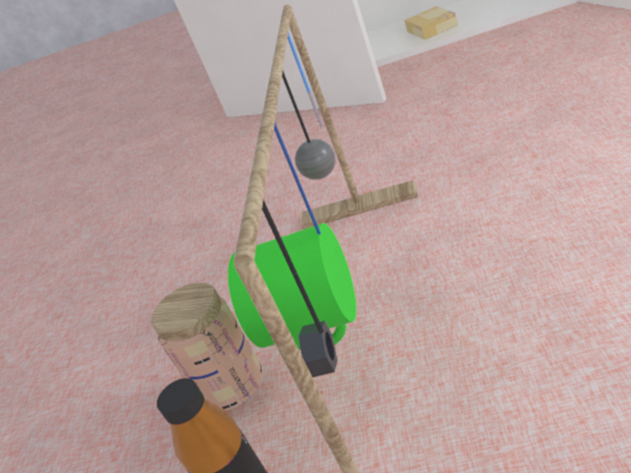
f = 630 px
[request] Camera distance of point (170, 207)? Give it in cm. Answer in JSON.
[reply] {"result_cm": 103.6}
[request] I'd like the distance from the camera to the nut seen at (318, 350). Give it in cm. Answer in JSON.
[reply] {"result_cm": 43.2}
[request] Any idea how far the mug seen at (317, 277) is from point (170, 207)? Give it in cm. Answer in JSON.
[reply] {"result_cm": 58.7}
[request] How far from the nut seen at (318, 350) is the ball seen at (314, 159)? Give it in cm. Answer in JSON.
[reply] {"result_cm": 21.6}
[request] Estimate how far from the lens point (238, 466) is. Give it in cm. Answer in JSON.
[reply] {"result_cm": 47.2}
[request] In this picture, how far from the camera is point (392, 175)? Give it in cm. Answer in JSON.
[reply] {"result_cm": 88.3}
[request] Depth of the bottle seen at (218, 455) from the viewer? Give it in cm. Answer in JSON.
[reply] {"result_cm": 45.7}
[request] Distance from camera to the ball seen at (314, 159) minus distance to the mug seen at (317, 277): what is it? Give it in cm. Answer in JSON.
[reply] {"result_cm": 8.3}
